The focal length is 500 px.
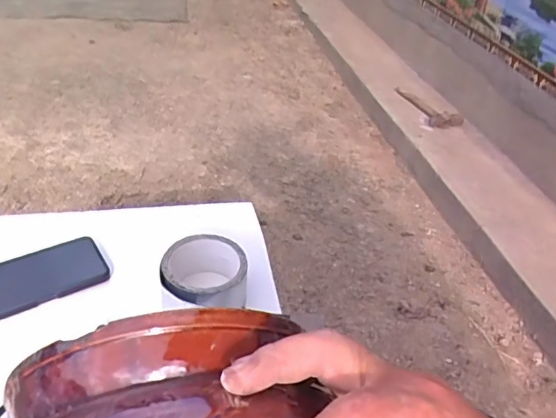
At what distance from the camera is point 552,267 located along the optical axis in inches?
42.60

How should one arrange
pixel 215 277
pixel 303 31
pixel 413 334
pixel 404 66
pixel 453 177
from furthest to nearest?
pixel 303 31 > pixel 404 66 > pixel 453 177 > pixel 413 334 > pixel 215 277

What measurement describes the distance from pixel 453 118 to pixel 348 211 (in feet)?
1.723

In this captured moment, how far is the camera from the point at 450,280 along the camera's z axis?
3.757ft

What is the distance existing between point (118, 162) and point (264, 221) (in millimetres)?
474

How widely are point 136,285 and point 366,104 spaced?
55.02 inches

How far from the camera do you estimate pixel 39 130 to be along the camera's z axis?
1.546 meters

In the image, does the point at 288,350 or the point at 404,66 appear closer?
the point at 288,350

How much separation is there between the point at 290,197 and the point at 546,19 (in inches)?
29.76

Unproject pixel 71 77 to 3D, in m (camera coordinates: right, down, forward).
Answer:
(-0.760, -0.483, 1.884)

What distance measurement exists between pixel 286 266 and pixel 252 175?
1.266ft

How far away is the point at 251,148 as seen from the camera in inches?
61.29

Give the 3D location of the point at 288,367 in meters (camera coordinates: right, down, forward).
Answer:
(0.005, 0.074, 0.237)

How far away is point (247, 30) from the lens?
2.557 m

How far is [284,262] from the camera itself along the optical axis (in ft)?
3.766

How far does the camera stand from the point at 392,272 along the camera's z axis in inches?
44.99

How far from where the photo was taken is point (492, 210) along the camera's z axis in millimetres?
1233

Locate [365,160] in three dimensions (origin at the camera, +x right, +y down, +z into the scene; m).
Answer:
(0.270, -0.151, 1.547)

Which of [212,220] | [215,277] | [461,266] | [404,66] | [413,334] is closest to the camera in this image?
[215,277]

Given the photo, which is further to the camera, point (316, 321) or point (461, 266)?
point (461, 266)

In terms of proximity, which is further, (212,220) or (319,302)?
(319,302)

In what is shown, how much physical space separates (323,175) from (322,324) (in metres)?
0.558

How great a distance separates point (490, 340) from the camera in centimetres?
100.8
